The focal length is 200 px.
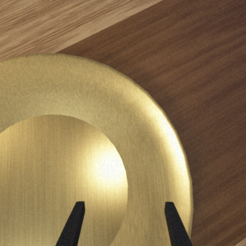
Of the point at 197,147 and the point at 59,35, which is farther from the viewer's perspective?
the point at 59,35

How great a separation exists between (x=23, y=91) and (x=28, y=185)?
0.259 feet

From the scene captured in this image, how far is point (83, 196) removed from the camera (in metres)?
0.167

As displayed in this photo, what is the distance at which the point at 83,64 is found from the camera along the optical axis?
172 mm

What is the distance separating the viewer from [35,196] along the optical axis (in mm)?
167

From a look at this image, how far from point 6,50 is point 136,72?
125 mm

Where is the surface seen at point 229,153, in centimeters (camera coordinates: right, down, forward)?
(9.5, 2.7, 17.7)

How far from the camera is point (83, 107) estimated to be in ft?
0.583

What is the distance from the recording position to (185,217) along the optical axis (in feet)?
0.483

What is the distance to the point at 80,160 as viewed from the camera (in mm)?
173

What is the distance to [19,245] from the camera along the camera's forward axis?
0.160 meters

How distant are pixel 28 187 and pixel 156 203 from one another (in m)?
0.105

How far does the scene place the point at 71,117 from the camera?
18.0 cm

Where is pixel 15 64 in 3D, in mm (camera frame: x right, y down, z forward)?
(-89, -49, 172)

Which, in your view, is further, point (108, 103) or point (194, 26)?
point (194, 26)

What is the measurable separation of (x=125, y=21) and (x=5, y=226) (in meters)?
0.211
